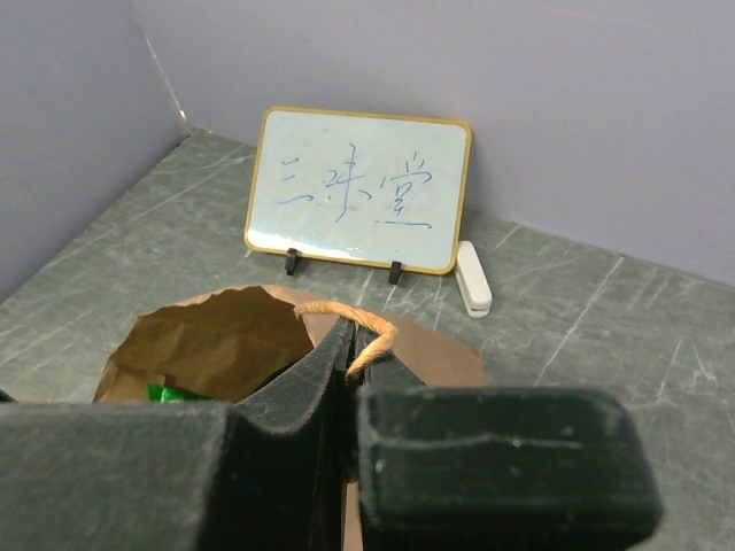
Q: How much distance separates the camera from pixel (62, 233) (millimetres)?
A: 725
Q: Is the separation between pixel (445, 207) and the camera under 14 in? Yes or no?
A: no
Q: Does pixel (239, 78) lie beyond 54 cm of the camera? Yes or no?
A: yes
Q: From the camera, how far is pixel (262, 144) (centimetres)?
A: 65.2
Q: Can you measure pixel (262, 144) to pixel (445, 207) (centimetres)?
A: 27.8
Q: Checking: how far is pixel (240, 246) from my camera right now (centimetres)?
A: 68.5
